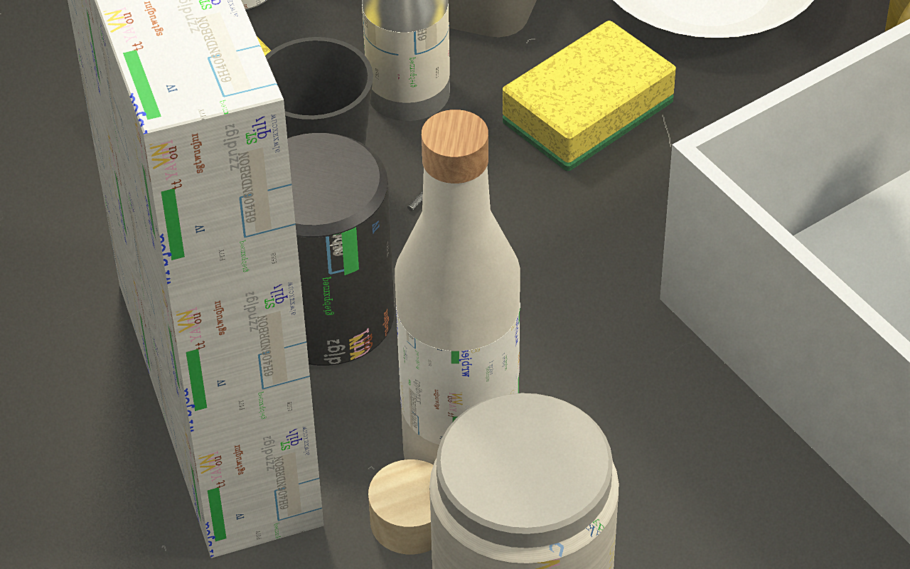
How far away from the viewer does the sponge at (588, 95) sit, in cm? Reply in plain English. It's roughly 134.8 cm from the lens.
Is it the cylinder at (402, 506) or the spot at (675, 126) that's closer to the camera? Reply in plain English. the cylinder at (402, 506)
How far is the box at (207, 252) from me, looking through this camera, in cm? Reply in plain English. It's about 101.0 cm away.
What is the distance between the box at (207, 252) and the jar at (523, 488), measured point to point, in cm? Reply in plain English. About 18.4 cm apart.
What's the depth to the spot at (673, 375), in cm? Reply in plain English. Around 124.6 cm.
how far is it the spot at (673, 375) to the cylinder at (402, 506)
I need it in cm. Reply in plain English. Somewhere around 17.8 cm.
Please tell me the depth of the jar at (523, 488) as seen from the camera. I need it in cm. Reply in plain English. Roughly 106.7 cm.
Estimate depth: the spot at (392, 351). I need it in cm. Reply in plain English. Around 126.0 cm.
